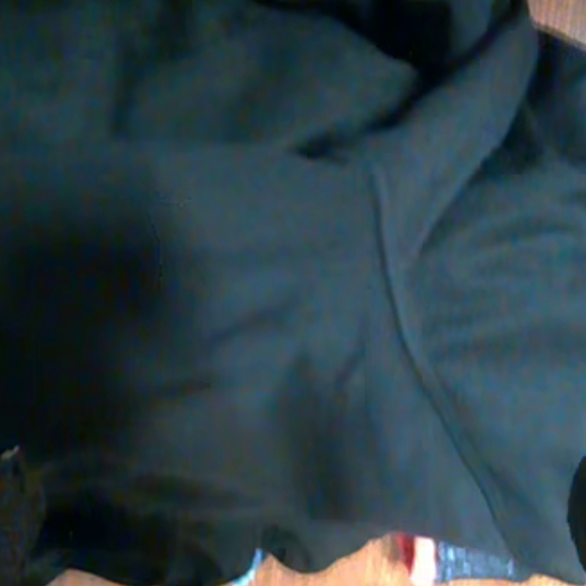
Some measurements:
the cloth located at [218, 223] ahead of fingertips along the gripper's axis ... 8 centimeters
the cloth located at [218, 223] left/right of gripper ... left
